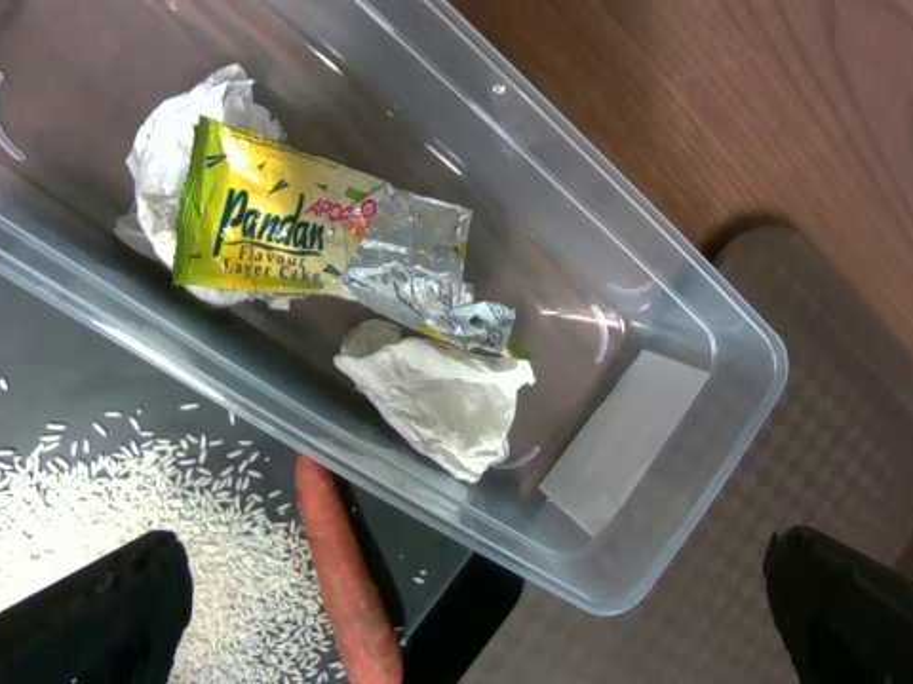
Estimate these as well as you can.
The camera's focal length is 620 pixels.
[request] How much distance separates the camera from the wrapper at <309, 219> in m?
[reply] 0.232
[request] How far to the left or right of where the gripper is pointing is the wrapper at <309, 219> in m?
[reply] left 0.061
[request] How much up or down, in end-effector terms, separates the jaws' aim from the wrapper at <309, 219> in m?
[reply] up 0.012
